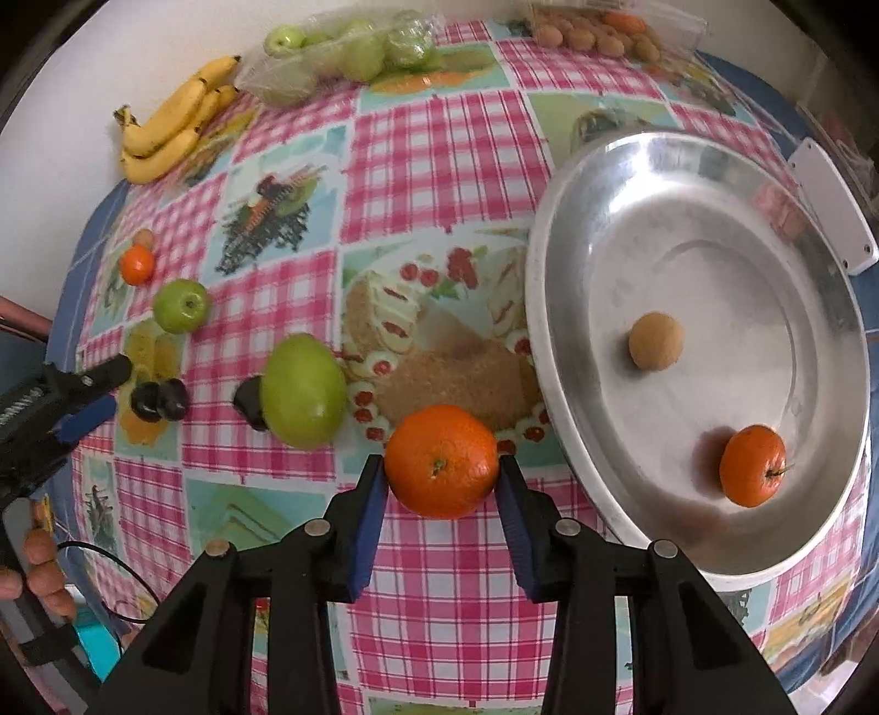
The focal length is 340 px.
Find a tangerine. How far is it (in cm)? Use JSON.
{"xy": [440, 455], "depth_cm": 10.2}
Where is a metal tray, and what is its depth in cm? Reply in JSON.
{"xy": [666, 221], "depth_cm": 13.7}
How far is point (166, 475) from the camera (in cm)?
17.1
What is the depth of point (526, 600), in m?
0.121
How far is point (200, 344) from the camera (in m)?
0.182
